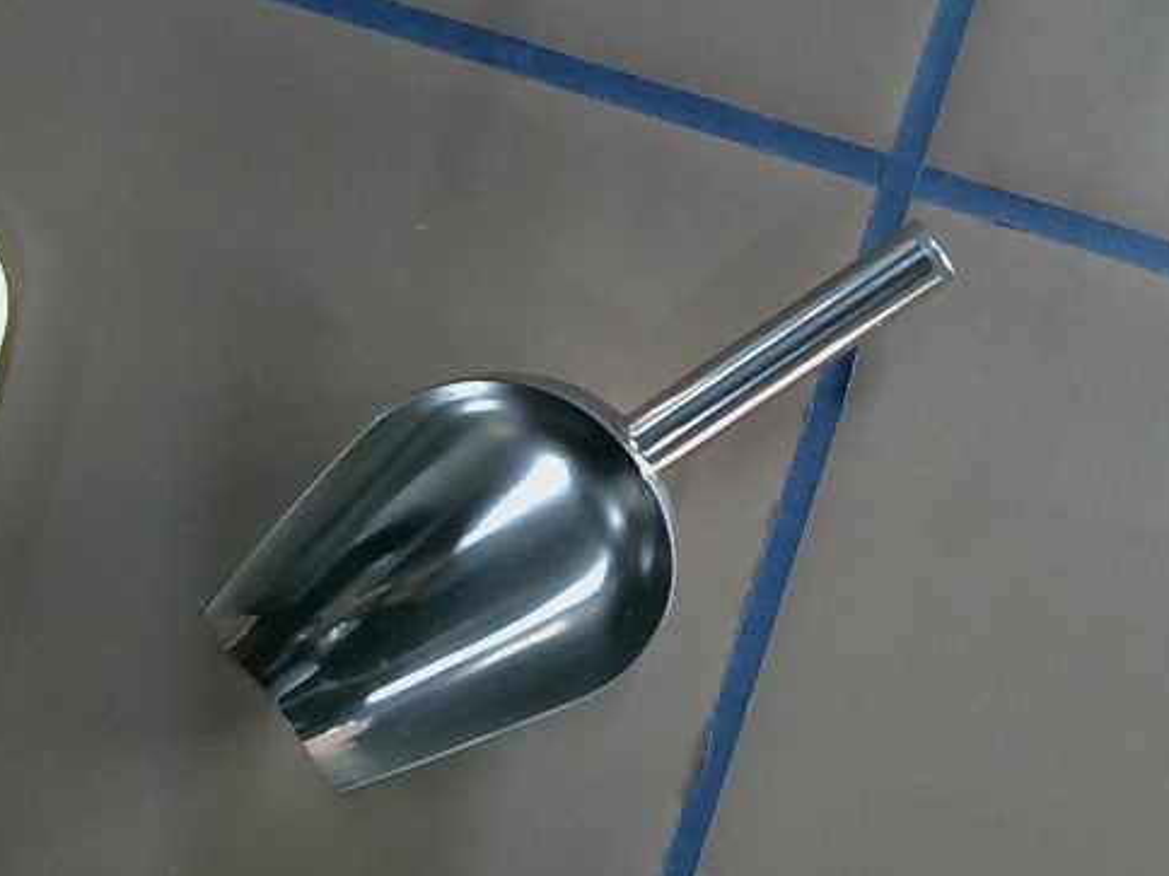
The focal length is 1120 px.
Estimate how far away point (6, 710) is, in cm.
34.2
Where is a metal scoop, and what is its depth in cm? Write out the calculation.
Location: (469, 575)
Endpoints: (286, 712), (871, 253)
Size in the image = sqrt((871 - 286)^2 + (712 - 253)^2) = 744 px
Physical size ≈ 21.7 cm
Depth = focal length * physical size / size in the image = 1120 * 21.7 / 744 = 32.7 cm
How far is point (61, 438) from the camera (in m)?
0.33
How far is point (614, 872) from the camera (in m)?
0.35
